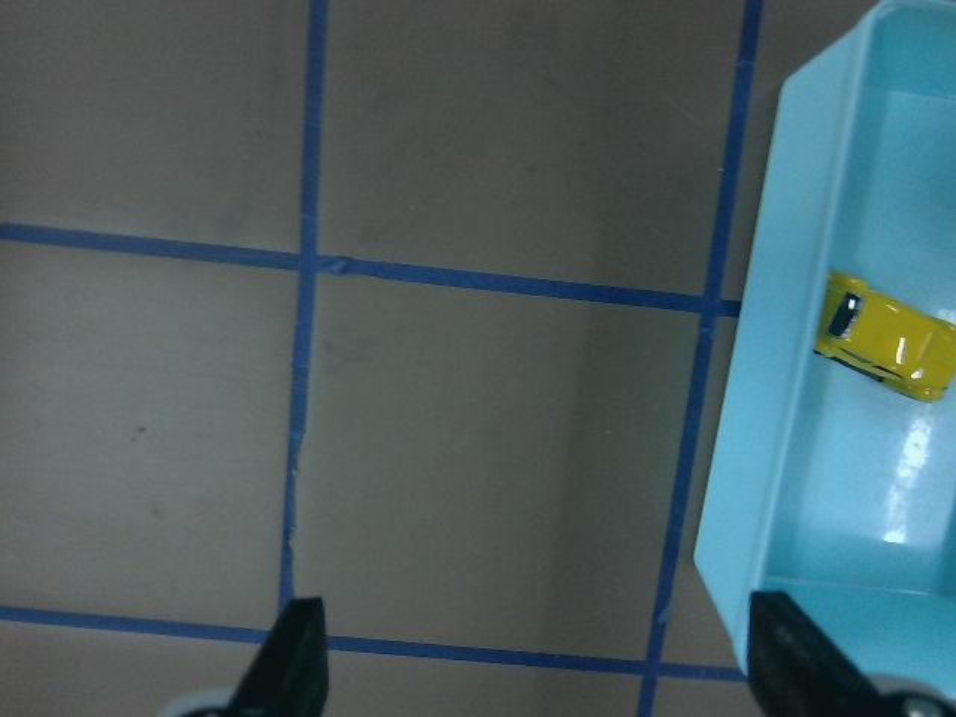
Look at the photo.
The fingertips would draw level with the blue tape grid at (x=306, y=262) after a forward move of 25.2 centimetres.
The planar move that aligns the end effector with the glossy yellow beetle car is 22.0 centimetres to the right and 3.9 centimetres up.
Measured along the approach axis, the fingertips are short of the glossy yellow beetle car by 22.8 centimetres.
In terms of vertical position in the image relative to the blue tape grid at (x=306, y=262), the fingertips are further down.
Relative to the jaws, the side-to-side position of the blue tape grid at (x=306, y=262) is 11.3 centimetres to the left.
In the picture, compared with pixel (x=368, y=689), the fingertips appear higher.
